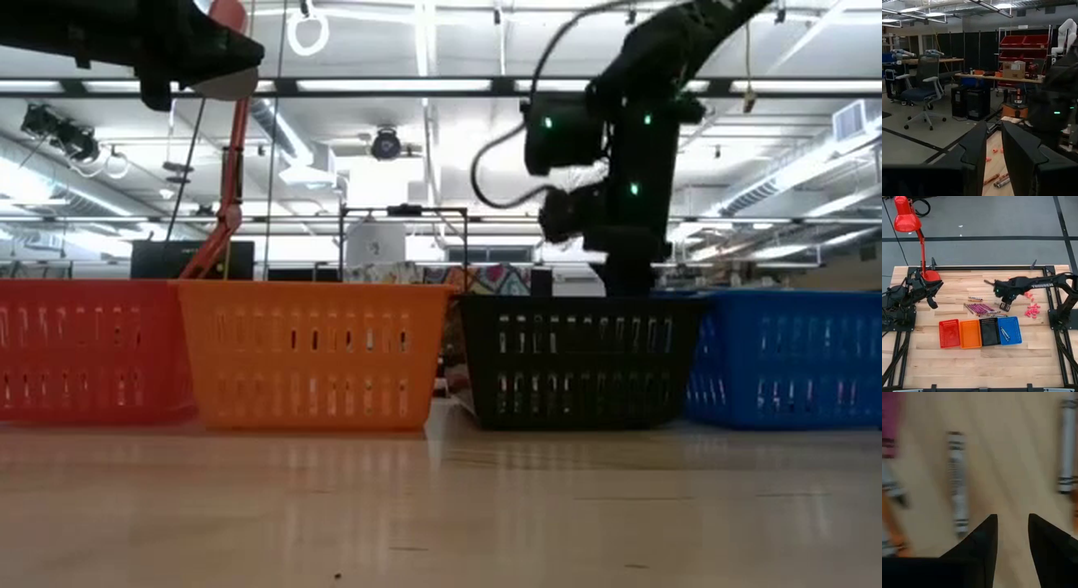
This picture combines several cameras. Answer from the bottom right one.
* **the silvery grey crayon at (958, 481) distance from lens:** 146 millimeters
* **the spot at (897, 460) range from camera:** 141 millimeters
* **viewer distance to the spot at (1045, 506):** 152 millimeters
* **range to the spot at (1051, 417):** 139 millimeters
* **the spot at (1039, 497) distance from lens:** 150 millimeters
